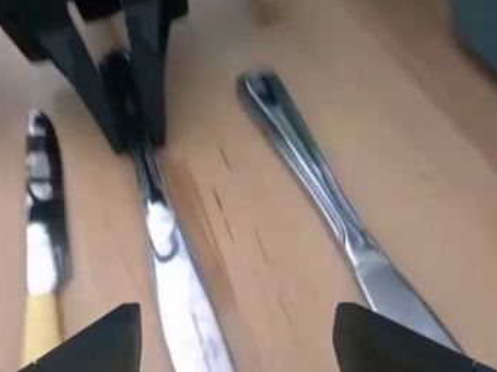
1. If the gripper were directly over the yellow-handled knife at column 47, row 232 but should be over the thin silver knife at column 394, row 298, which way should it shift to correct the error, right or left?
Right
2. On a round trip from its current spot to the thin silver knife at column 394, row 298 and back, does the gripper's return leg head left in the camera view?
Yes
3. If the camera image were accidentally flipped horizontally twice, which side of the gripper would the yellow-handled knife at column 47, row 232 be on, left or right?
Left
